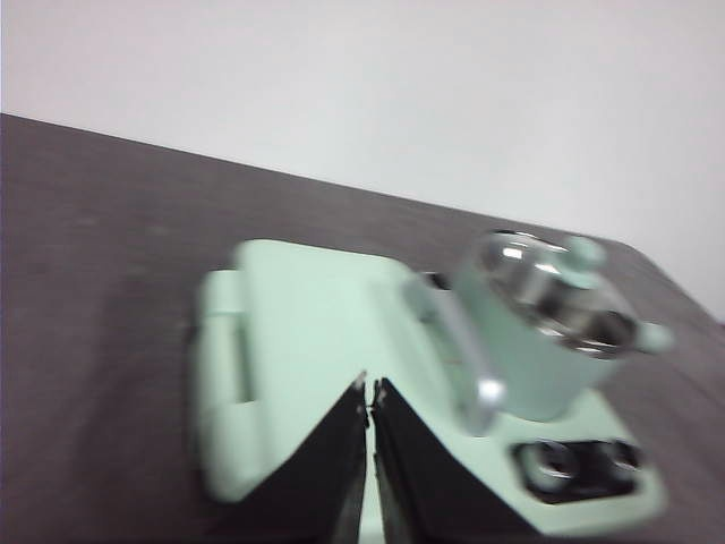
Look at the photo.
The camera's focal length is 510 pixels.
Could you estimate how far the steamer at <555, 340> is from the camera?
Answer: 383 mm
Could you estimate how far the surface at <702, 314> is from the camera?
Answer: 931 mm
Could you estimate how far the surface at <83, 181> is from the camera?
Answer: 545 mm
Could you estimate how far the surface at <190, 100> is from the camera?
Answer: 646 mm
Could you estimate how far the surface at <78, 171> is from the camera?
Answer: 557 mm
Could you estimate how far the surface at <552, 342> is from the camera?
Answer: 384 mm
